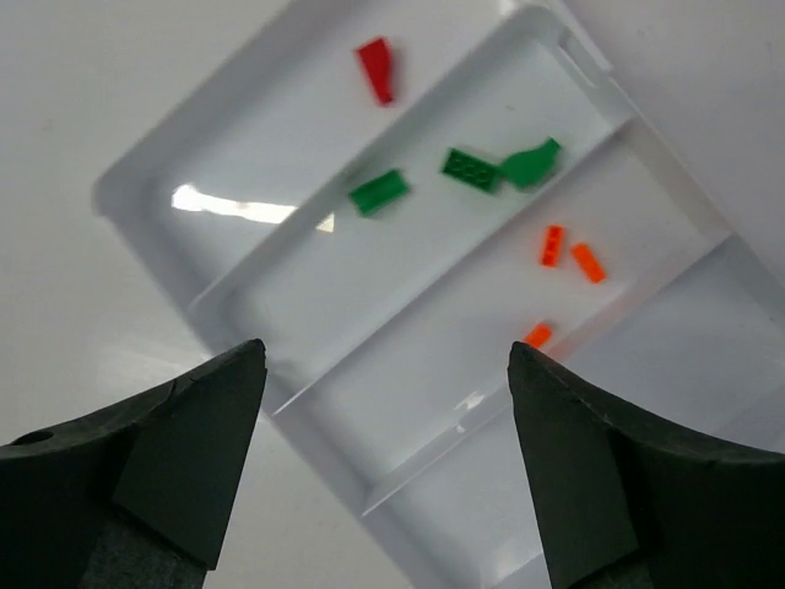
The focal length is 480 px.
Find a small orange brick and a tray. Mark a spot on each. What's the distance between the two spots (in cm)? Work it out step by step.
Small orange brick: at (582, 252), depth ≈ 27.9 cm
Tray: at (388, 315), depth ≈ 29.8 cm
Gap in the image plane ≈ 11.9 cm
Depth gap = 29.8 − 27.9 = 1.9 cm
Distance = √(gap in the image plane² + depth gap²) = √(11.9² + 1.9²) = 12.1 cm
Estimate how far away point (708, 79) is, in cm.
27.0
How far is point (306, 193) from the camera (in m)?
0.300
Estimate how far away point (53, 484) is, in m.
0.061
